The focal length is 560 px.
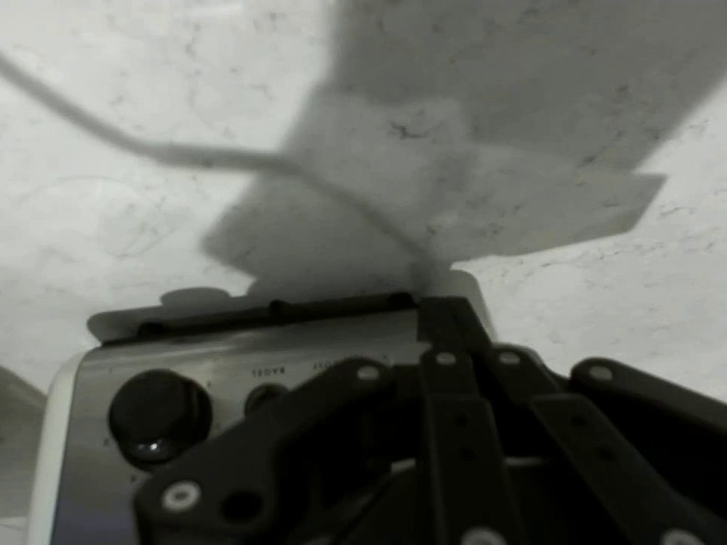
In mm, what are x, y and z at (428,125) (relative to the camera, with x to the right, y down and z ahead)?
(17, -40, 150)

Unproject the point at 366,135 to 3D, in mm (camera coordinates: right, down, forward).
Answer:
(1, -37, 151)

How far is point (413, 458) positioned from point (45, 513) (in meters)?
0.118

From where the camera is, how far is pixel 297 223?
0.597 feet

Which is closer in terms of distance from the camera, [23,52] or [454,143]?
[23,52]

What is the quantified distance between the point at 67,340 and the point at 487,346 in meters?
0.186

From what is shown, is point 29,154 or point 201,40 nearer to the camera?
point 201,40

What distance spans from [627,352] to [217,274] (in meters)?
0.244

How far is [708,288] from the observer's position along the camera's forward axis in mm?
263

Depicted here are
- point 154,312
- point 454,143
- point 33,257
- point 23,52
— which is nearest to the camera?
point 23,52

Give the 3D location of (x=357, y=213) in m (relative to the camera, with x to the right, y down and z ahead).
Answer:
(-0.002, -0.019, 0.181)

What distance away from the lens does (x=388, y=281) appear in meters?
0.224

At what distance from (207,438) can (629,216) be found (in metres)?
0.164

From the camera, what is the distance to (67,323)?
221 millimetres

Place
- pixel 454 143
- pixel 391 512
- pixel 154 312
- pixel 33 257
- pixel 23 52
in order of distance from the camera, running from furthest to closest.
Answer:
pixel 154 312
pixel 33 257
pixel 454 143
pixel 23 52
pixel 391 512

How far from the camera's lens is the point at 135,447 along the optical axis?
0.536 feet

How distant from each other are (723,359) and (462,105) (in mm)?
306

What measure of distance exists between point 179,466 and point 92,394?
0.365 feet

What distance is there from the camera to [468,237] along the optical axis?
0.201 m

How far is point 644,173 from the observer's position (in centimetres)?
18.1

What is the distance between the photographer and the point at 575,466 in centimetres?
8.7

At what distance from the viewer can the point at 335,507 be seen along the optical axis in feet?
0.370

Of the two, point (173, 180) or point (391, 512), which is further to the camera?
point (173, 180)
